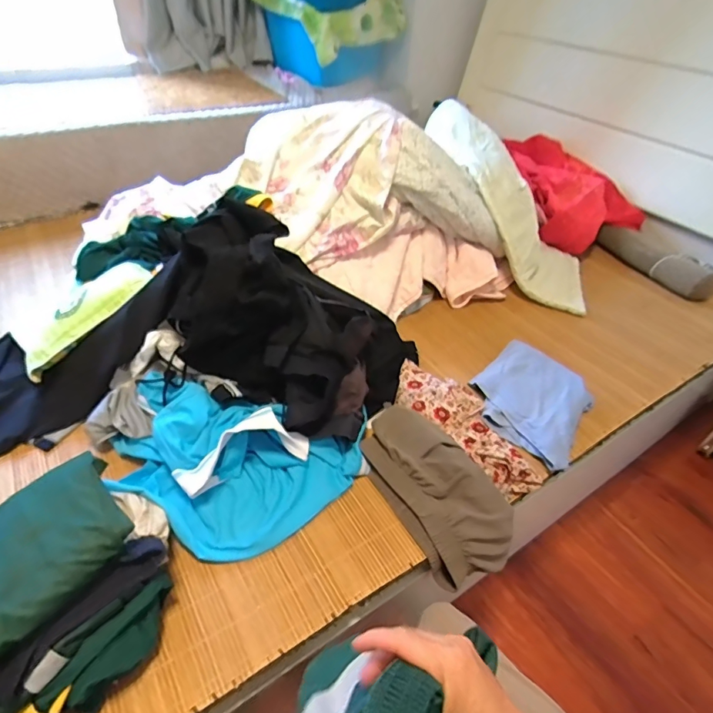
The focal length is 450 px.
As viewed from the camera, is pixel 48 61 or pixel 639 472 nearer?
pixel 639 472

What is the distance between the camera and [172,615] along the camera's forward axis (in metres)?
0.61

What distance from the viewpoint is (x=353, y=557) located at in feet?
2.28

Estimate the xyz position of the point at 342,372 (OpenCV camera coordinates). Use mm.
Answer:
(-25, 28, 792)

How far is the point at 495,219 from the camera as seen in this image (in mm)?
1183

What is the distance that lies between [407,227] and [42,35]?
1597 millimetres

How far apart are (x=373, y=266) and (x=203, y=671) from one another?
831mm

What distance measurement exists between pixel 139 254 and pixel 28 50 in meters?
1.32

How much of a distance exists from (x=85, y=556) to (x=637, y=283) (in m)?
1.53

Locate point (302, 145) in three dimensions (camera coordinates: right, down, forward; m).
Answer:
(-0.121, -0.477, 1.005)

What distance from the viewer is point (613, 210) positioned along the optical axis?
143.6 centimetres

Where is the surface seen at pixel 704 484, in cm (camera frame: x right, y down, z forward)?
(106.5, 39.3, 136.5)

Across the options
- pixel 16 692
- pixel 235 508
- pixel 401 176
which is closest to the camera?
pixel 16 692

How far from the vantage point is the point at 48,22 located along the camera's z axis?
1589 millimetres

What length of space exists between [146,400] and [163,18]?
1.67 metres

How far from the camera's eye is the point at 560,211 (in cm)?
130.7

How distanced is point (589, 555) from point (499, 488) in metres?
0.61

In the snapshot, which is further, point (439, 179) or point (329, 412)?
point (439, 179)

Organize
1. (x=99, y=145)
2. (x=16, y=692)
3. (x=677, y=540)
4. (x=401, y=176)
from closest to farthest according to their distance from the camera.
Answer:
(x=16, y=692) < (x=401, y=176) < (x=677, y=540) < (x=99, y=145)

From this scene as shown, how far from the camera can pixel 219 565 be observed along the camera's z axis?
0.67 m

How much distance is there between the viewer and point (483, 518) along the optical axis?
73.0cm

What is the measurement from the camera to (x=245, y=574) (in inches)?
26.21

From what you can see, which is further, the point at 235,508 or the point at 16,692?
the point at 235,508
